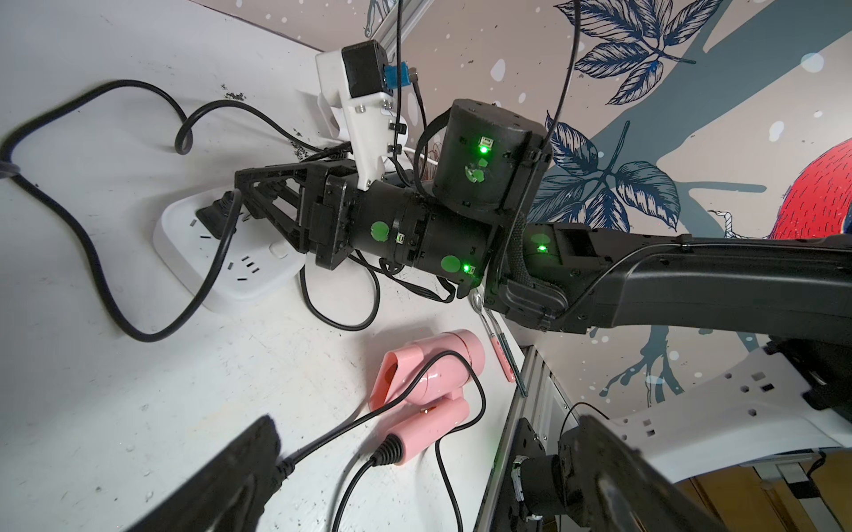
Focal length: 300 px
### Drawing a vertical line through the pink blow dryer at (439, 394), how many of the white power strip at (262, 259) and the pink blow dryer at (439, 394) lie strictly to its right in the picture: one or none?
None.

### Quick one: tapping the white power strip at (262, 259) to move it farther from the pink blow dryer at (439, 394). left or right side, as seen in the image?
Right.

